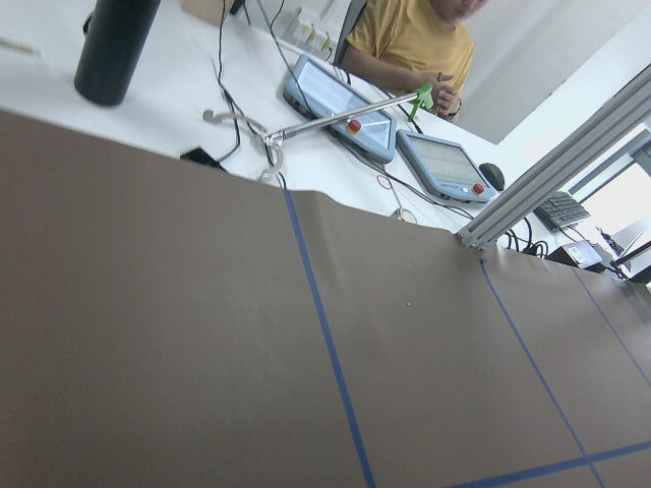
Of the spot at pixel (344,374) and the spot at pixel (540,316), which sits deeper in the scene? Answer: the spot at pixel (540,316)
What's the camera's distance to the spot at pixel (515,254)? Answer: 95.3cm
How far is it from the spot at pixel (238,76) over to the spot at pixel (246,288)? Answer: 64.9cm
the spot at pixel (255,197) or the spot at pixel (238,76) nearer to camera Answer: the spot at pixel (255,197)
Estimate the extra distance from the camera to the spot at pixel (358,90) compared with the spot at pixel (246,288). Answer: 75.5cm
Can you measure the spot at pixel (255,197) to the spot at pixel (358,90)? Answer: 74.7cm
Calculate the distance from the spot at pixel (344,374) to the spot at pixel (515,254). Answer: 57.1cm
